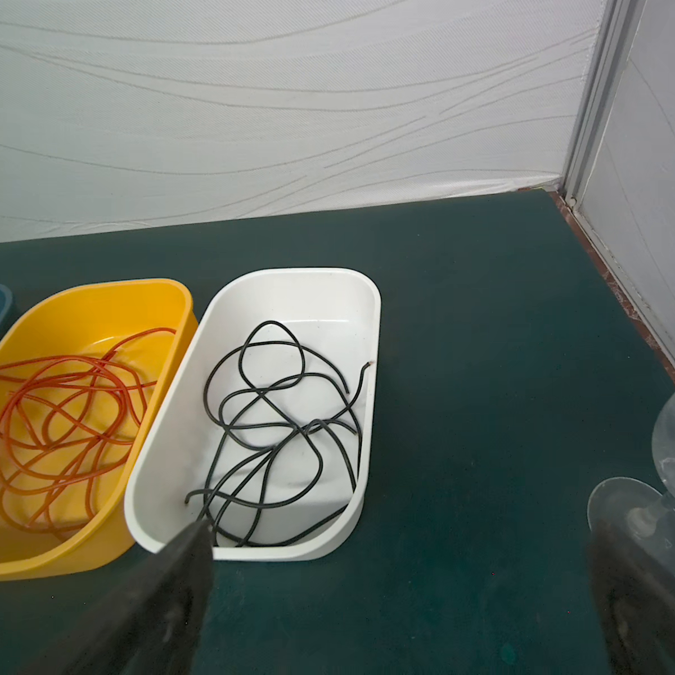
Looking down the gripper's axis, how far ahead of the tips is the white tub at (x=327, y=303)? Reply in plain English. Depth-wise, along the approach, the white tub at (x=327, y=303) lies in front of the fingers by 32.6 centimeters.
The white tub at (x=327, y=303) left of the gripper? Yep
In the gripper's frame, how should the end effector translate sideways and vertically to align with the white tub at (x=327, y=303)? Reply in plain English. To line the gripper up with the white tub at (x=327, y=303) in its own frame, it should move 7.3 centimeters left and 7.6 centimeters down.
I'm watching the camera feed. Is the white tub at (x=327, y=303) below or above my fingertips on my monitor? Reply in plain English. The white tub at (x=327, y=303) appears above the fingertips in the image.
